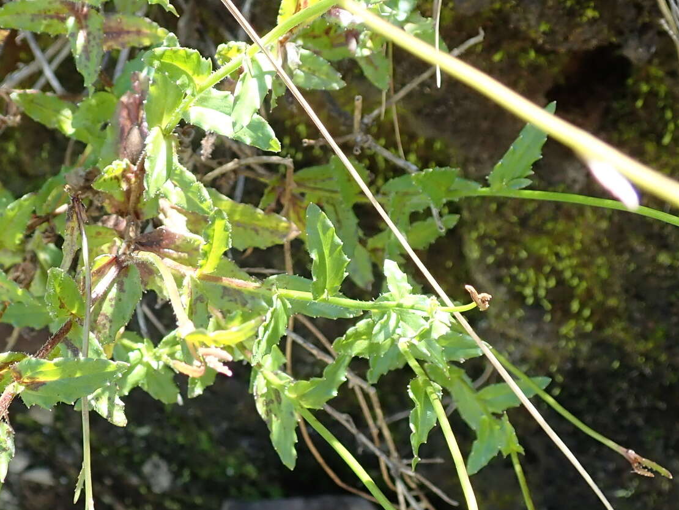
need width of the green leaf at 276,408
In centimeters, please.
0.8

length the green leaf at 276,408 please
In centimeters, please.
2.6

